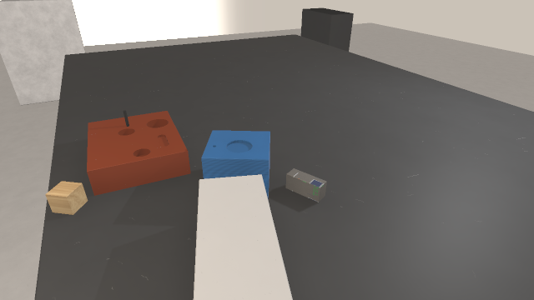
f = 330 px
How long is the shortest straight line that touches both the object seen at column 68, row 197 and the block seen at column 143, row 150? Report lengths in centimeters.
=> 1.2
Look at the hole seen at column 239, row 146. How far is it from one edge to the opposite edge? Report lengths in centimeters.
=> 3.6
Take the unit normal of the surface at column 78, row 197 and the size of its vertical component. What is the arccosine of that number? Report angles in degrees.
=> 90
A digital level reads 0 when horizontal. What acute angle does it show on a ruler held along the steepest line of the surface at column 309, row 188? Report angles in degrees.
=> 89
